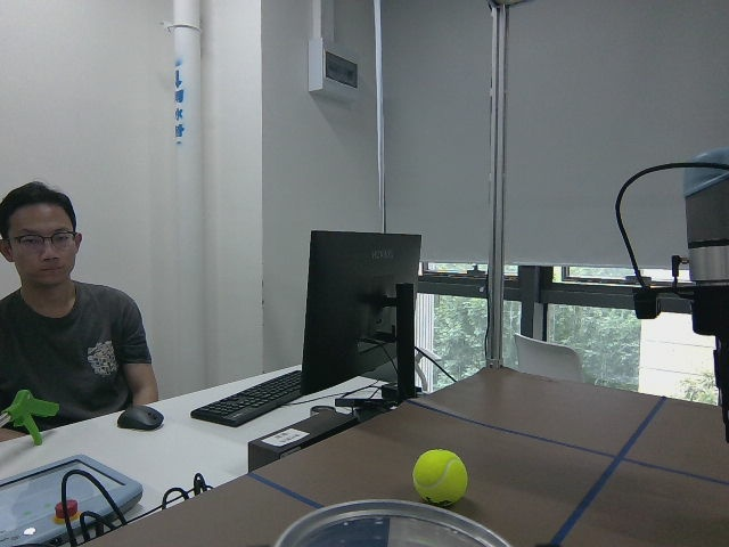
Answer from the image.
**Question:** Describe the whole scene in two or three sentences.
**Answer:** This is an indoor workspace with white walls, and windows partly covered by grey blinds with greenery outside. A man in a dark T-shirt sits behind a white desk that holds a black monitor, a keyboard, a mouse and a grey device with a red button. In front is a brown surface marked with blue lines, with a yellow-green tennis ball on it and part of a robot arm at the right edge.

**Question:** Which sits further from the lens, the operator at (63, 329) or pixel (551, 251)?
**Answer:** It's pixel (551, 251).

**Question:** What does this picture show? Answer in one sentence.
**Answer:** A man in glasses sits at a white desk with computer equipment, next to a brown table with a tennis ball on it and part of a robot arm at the right.

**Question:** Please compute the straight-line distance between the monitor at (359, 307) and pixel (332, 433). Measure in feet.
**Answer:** About 0.9 ft apart.

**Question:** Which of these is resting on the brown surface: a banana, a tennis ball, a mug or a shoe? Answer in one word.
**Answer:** Ball

